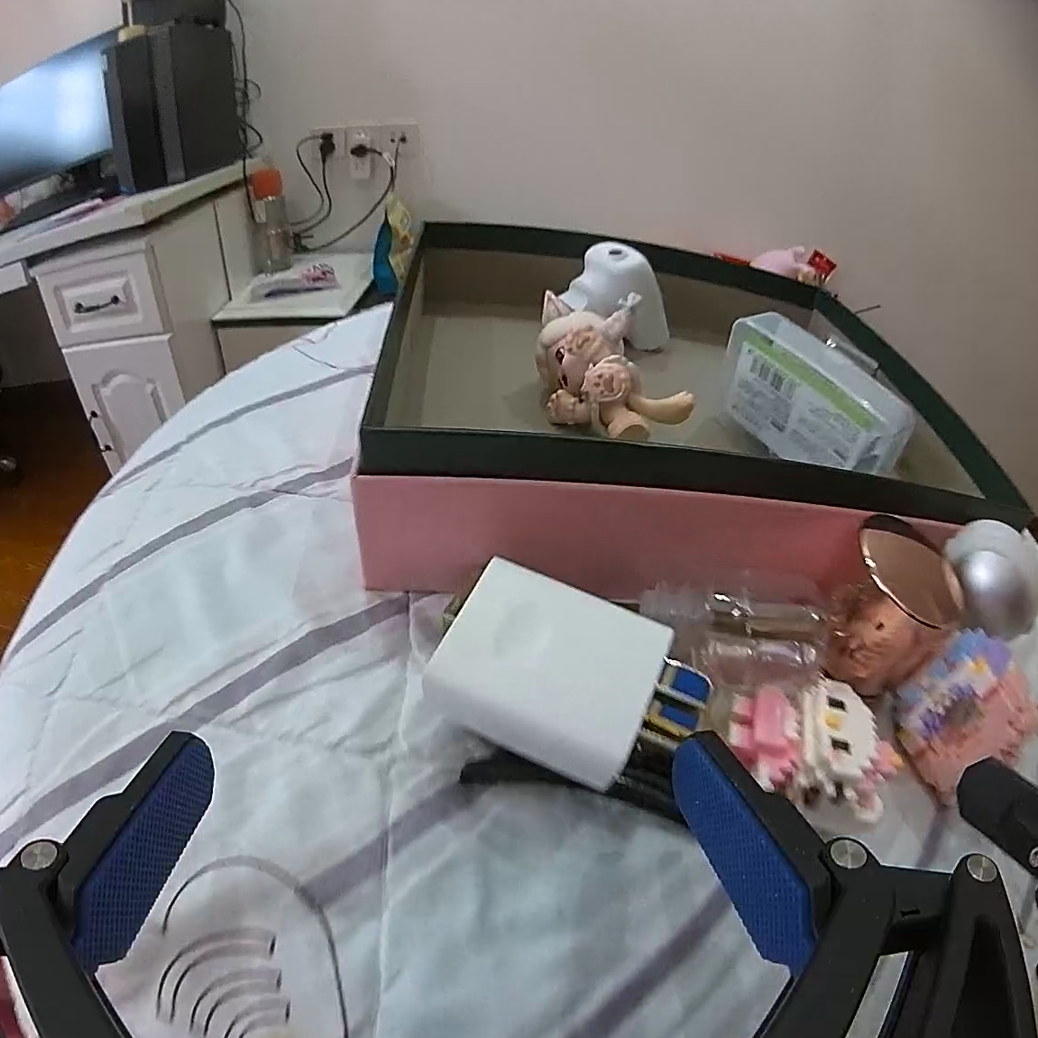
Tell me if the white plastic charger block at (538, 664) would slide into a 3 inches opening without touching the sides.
yes
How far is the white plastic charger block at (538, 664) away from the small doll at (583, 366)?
5.5 inches
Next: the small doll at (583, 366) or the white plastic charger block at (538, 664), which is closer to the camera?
the white plastic charger block
